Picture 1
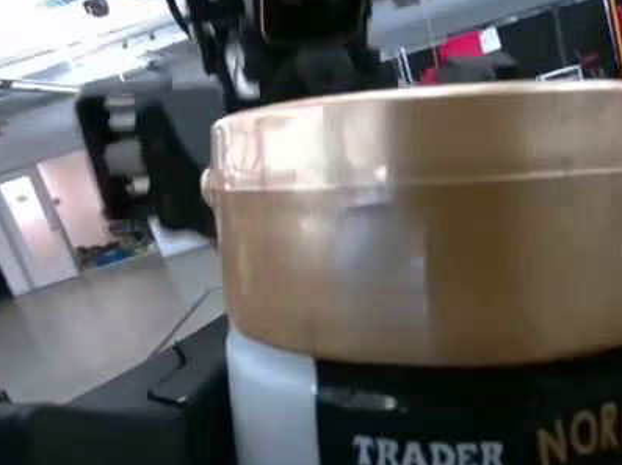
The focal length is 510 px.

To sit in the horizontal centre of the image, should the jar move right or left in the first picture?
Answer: Left
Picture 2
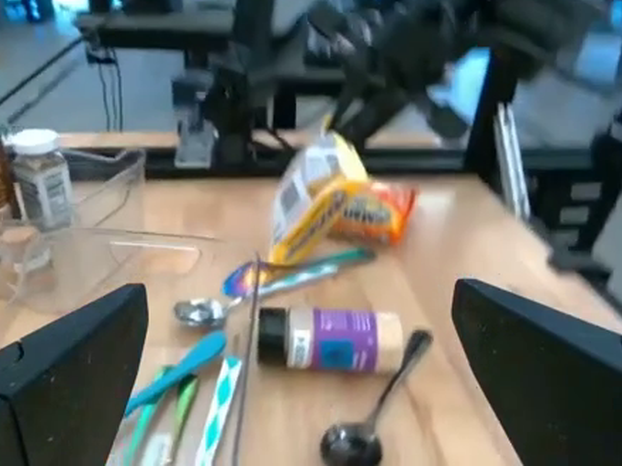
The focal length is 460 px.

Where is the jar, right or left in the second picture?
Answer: Left
